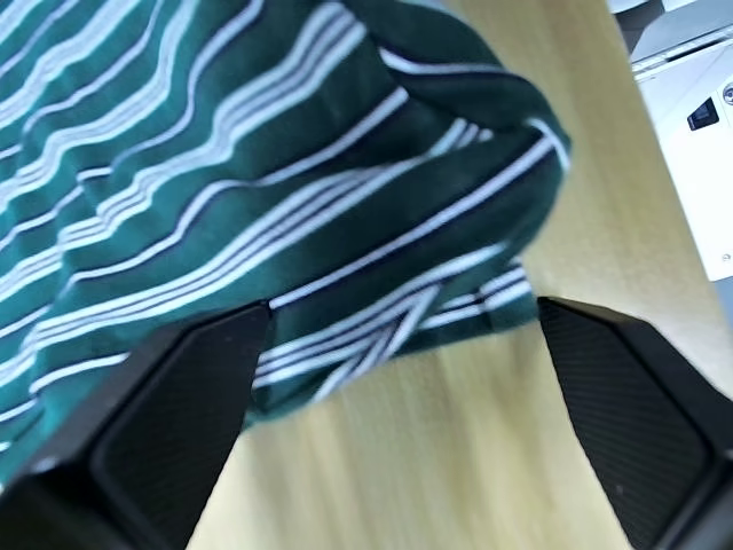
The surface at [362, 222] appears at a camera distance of 102 millimetres.
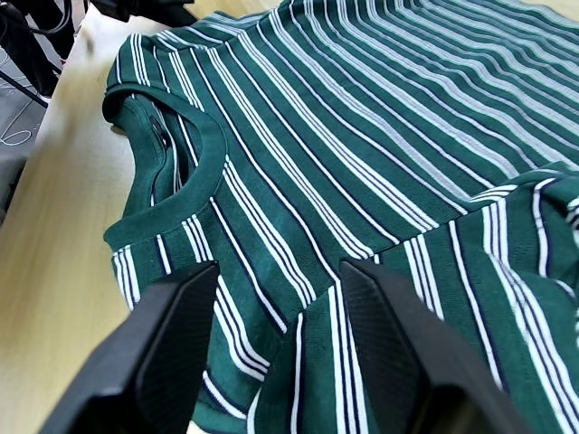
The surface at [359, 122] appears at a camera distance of 214 millimetres.
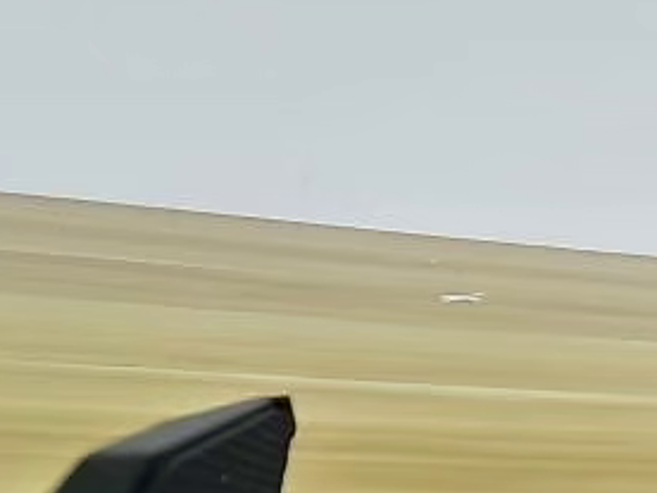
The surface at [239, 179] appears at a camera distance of 662 millimetres.
